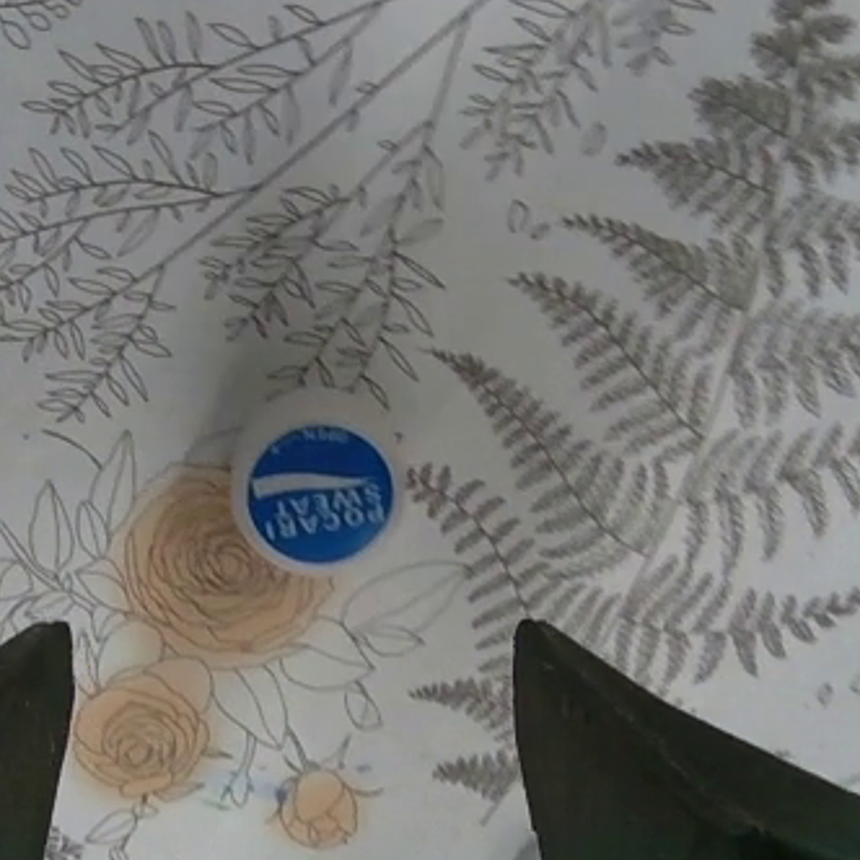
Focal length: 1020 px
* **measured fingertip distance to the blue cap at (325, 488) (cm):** 3.1
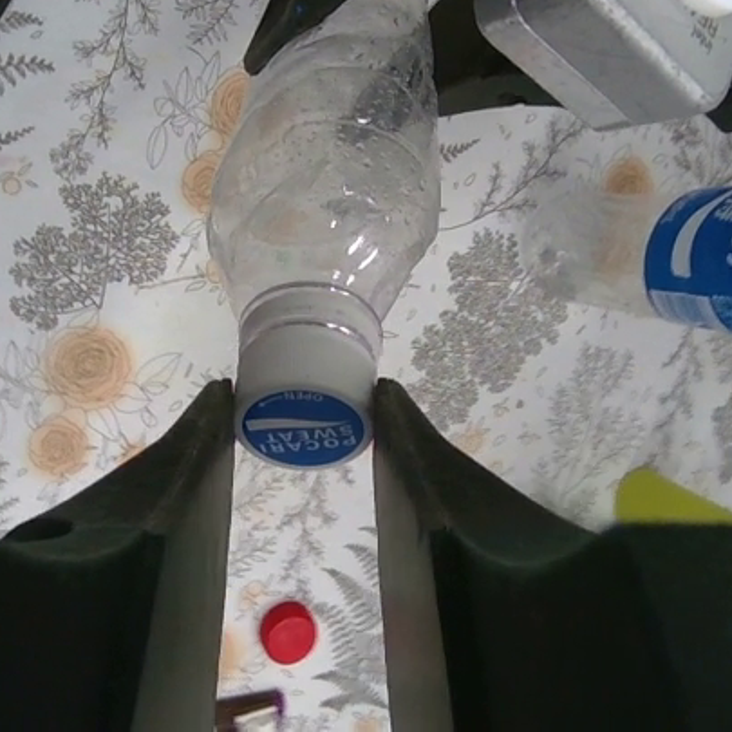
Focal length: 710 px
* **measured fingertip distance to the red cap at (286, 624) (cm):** 28.4
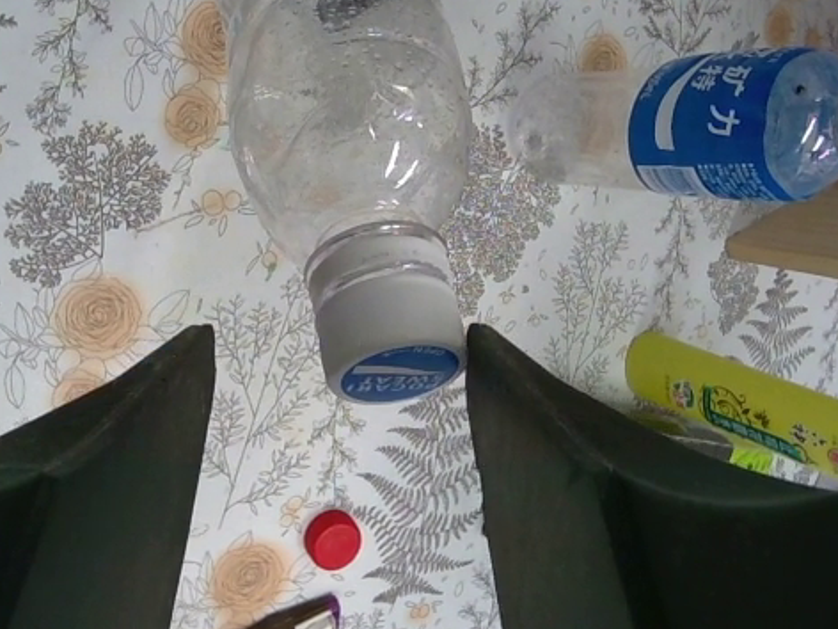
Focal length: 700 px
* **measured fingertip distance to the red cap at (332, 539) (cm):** 28.5
